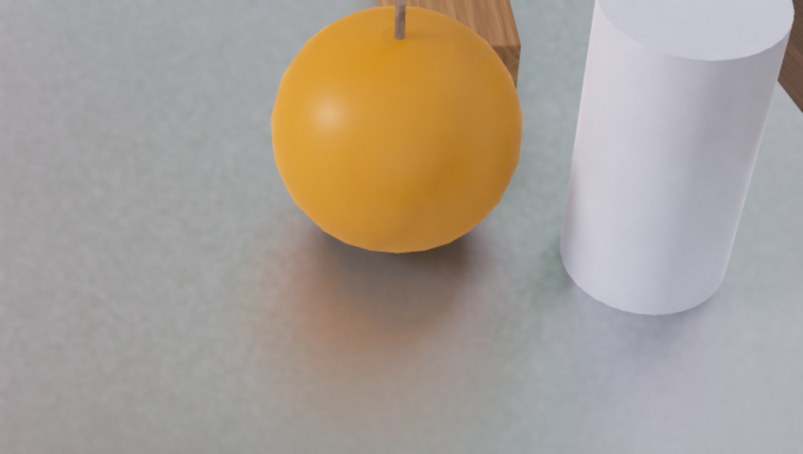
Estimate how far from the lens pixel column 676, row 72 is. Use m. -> ~0.305 metres
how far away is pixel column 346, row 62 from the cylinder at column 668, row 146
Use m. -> ~0.078 metres
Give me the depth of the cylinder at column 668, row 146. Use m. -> ~0.319 metres
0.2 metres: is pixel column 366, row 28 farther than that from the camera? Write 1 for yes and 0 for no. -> 1
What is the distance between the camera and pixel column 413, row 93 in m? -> ~0.332 metres
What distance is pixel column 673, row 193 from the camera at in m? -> ~0.329 metres
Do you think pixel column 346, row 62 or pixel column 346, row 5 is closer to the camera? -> pixel column 346, row 62
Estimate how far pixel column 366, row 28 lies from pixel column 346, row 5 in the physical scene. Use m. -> ~0.107 metres
